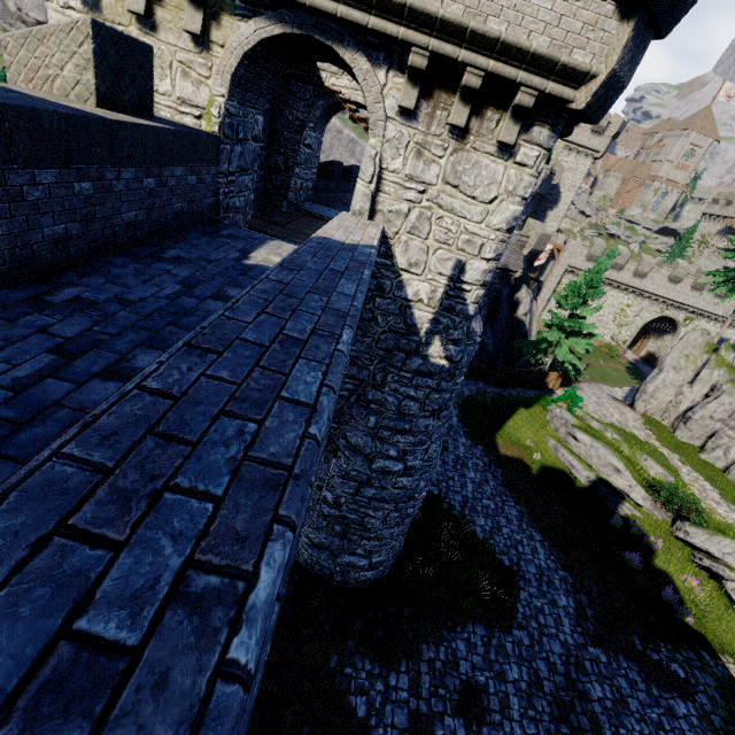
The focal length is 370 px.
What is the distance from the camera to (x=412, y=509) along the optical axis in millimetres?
11625

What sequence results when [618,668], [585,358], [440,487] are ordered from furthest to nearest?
[585,358], [440,487], [618,668]

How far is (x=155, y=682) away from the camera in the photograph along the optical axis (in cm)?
89

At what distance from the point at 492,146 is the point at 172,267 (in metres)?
6.24

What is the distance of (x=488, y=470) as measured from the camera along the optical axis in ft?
63.9

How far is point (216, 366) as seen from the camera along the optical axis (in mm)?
2018

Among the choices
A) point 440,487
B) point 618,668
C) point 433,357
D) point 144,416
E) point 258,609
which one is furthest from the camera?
point 440,487

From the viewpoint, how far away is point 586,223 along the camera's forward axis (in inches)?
2896

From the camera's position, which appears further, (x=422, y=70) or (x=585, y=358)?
(x=585, y=358)

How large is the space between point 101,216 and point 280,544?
18.0ft

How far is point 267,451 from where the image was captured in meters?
1.61

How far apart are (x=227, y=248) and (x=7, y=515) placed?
657 cm

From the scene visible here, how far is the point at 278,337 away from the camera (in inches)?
98.3

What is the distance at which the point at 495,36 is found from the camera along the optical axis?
5.96 metres

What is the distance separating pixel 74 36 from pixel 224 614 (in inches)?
275

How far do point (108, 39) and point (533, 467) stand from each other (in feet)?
74.2

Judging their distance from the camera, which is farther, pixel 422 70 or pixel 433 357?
pixel 433 357

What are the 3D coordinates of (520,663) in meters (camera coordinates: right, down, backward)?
(4.93, 9.51, -11.81)

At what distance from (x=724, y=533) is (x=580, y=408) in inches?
348

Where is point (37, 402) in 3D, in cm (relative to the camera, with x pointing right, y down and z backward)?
(-247, 26, -275)

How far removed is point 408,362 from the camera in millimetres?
9391

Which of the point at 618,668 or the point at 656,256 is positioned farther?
the point at 656,256

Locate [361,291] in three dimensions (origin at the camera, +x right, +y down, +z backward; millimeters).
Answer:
(-65, -790, -3801)
